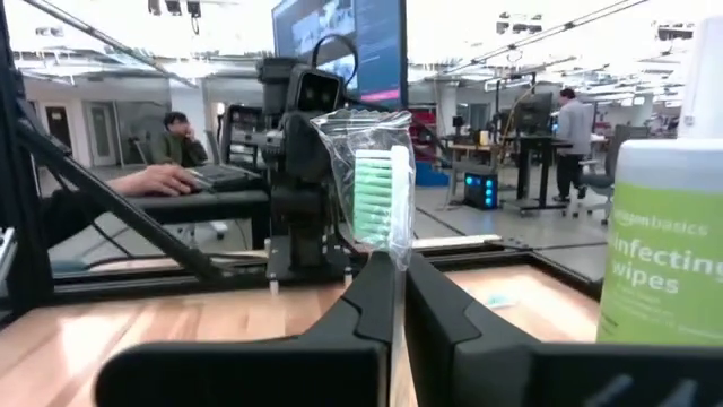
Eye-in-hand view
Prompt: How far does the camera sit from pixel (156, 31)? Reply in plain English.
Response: It's 184.3 inches away.

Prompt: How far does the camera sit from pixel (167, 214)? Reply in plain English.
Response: It's 33.8 inches away.

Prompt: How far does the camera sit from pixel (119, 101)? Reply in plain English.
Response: It's 187.2 inches away.

